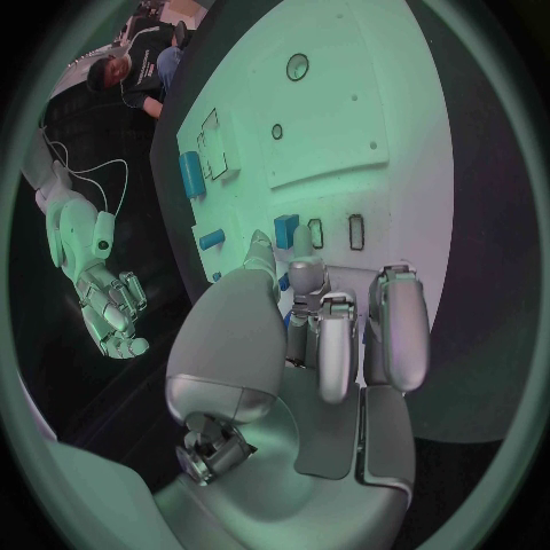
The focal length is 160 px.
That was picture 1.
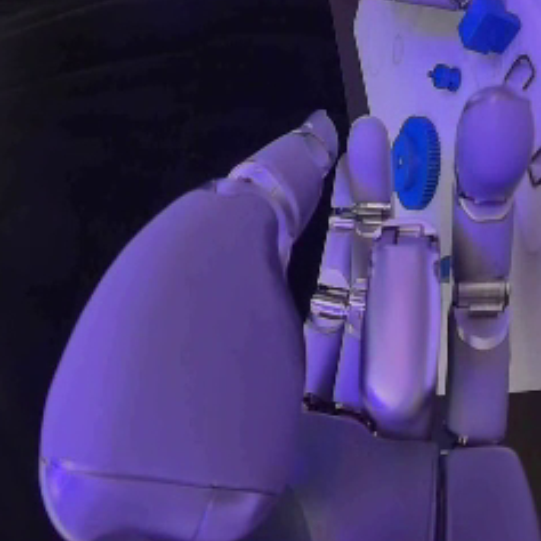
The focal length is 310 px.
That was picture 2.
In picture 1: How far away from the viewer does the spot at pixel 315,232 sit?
Somewhere near 13.4 centimetres.
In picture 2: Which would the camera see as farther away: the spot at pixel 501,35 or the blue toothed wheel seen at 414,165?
The blue toothed wheel seen at 414,165.
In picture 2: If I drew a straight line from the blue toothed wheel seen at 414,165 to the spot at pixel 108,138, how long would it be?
About 65.1 centimetres apart.
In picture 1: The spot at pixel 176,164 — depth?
Estimated at 28.1 centimetres.
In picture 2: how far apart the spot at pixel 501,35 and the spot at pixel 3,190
Roughly 92.5 centimetres.
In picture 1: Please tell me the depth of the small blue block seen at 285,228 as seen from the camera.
It's roughly 12.5 centimetres from the lens.
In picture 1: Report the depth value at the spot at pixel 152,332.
Roughly 80.9 centimetres from the viewpoint.
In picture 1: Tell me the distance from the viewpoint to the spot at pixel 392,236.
The camera is 10.1 centimetres from the spot at pixel 392,236.
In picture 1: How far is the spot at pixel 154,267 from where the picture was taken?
I'd say 85.4 centimetres.
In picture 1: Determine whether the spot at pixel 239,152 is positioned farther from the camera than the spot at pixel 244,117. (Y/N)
Y
